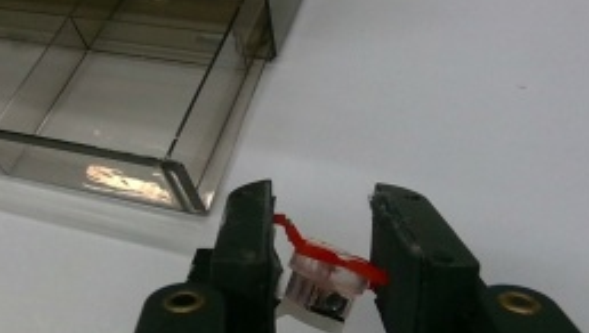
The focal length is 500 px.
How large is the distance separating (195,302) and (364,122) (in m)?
0.127

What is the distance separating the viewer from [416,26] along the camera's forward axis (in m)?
0.211

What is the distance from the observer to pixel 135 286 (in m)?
0.150

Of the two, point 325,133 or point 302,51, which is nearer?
point 325,133

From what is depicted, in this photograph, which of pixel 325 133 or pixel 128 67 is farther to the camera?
pixel 128 67

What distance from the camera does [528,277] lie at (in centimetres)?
14.3

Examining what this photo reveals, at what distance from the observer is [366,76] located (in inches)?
7.73

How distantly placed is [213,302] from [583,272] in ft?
0.401

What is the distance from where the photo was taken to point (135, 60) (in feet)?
0.681

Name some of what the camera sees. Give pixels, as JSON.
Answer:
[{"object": "red band", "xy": [323, 283]}]

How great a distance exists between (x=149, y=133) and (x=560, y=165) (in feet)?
0.470

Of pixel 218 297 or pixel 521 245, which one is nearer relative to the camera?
pixel 218 297

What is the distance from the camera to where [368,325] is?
0.135 metres

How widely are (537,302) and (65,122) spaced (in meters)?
0.176

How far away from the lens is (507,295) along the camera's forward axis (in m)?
0.071

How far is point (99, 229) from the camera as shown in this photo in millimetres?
163

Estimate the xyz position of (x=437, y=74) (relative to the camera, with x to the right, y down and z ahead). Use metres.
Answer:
(0.055, -0.035, 0.194)

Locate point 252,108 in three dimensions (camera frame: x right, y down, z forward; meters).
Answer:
(-0.016, -0.022, 0.190)
